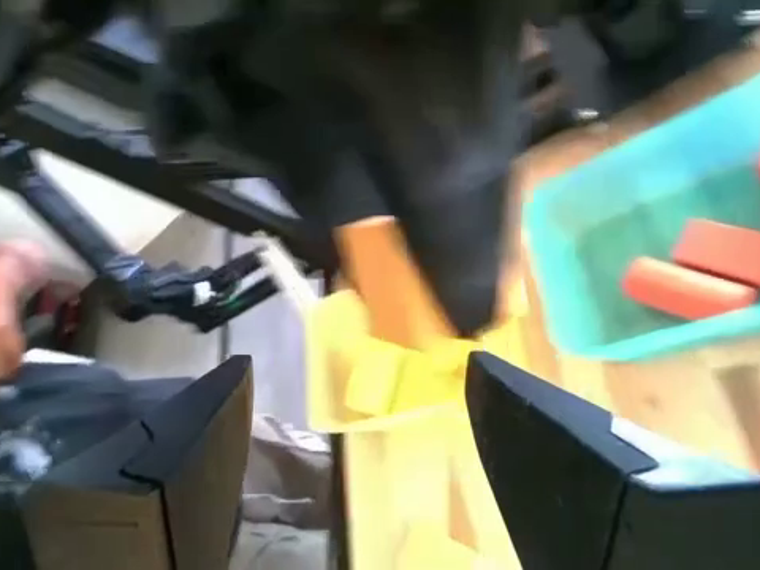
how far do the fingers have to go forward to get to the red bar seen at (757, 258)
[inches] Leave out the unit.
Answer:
7.4
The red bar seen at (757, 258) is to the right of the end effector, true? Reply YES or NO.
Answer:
YES
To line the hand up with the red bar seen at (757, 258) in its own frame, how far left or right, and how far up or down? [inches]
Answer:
right 9.7; down 1.3
